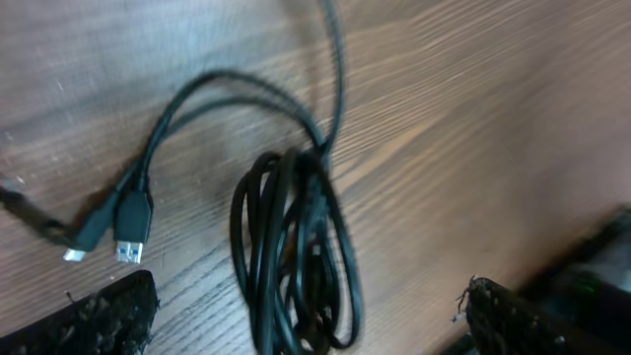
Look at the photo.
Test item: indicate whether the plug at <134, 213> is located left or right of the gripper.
left
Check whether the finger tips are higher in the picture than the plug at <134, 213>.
no
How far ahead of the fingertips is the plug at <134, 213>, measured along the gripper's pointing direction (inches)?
2.7
